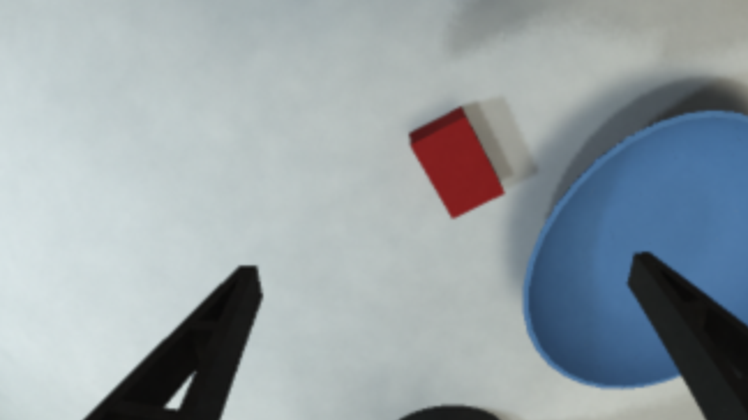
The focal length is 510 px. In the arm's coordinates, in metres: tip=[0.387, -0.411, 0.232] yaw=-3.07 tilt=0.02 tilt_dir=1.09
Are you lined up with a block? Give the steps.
Block: at (455, 162)
Spot straight below the gripper: (425, 105)
Error right in the image: about 0.012 m
Error up in the image: about -0.022 m
Image right, in the arm's axes = (cos(yaw), sin(yaw)) = (cos(-3.07), sin(-3.07)) = (-0.997, -0.072)
Image up, in the arm's axes = (-sin(yaw), cos(yaw)) = (0.072, -0.997)
Move = error right * image right + error up * image up = 0.012 * (-0.997, -0.072) + (-0.022) * (0.072, -0.997) = (-0.014, 0.021) m
New position = tip + move = (0.387, -0.411) + (-0.014, 0.021) = (0.373, -0.390) m
Distance to move = sqrt((-0.014)^2 + 0.021^2) = 0.025 m
Lined up (within 0.02 m)? 0.025 >= 0.02, so no
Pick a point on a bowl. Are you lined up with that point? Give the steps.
Bowl: at (677, 211)
Spot straight below the gripper: (425, 105)
Error right in the image: about 0.140 m
Error up in the image: about -0.059 m
Image right, in the arm's axes = (cos(yaw), sin(yaw)) = (cos(-3.07), sin(-3.07)) = (-0.997, -0.072)
Image up, in the arm's axes = (-sin(yaw), cos(yaw)) = (0.072, -0.997)
Move = error right * image right + error up * image up = 0.140 * (-0.997, -0.072) + (-0.059) * (0.072, -0.997) = (-0.144, 0.049) m
New position = tip + move = (0.387, -0.411) + (-0.144, 0.049) = (0.243, -0.362) m
Distance to move = sqrt((-0.144)^2 + 0.049^2) = 0.152 m
Lined up (within 0.02 m)? 0.152 >= 0.02, so no
